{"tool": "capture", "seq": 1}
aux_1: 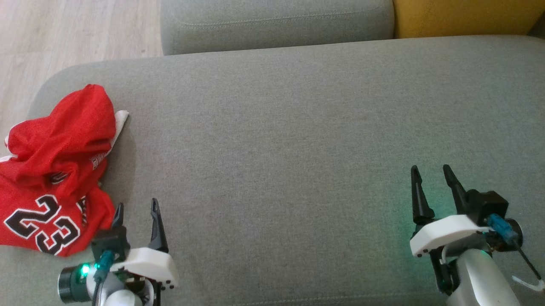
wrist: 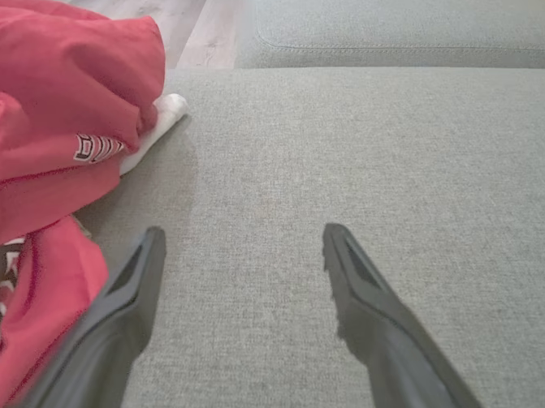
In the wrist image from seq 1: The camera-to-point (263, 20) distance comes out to sixty-three centimetres.
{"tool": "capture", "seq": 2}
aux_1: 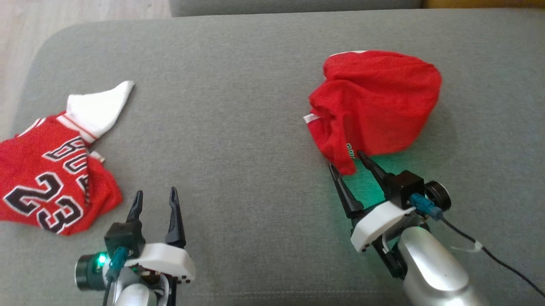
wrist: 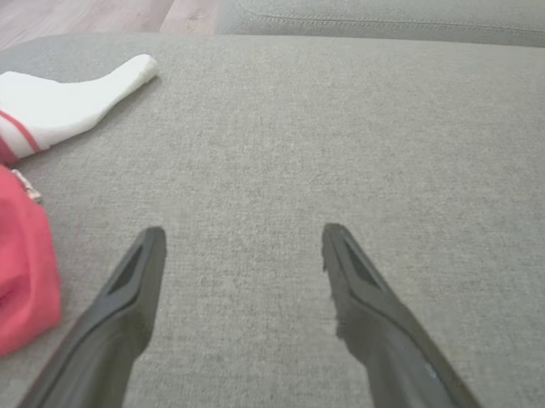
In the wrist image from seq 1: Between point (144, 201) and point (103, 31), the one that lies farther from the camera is point (144, 201).
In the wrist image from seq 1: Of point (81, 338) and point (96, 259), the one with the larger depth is point (96, 259).
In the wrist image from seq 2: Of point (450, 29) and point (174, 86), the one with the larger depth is point (450, 29).
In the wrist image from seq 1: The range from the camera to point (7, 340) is fourteen centimetres.
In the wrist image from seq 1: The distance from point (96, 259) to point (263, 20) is fifty-seven centimetres.
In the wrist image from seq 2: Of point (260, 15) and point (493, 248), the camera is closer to point (493, 248).
